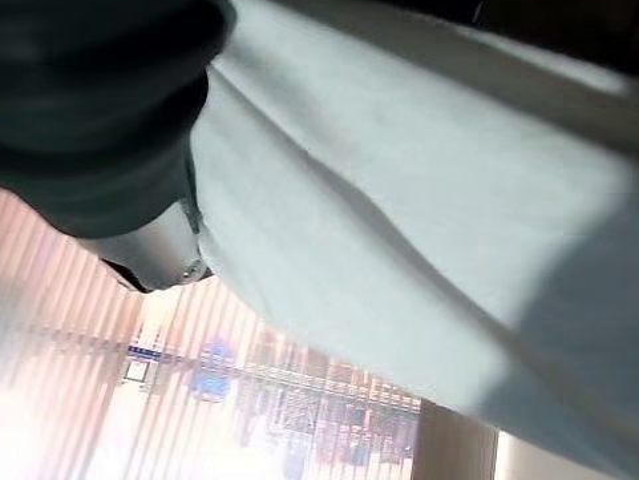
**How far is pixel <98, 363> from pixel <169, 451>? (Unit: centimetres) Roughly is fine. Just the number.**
29

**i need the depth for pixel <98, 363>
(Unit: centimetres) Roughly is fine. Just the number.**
107

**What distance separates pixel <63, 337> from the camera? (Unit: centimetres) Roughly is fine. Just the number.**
108

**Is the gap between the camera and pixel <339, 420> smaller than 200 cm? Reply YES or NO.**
YES

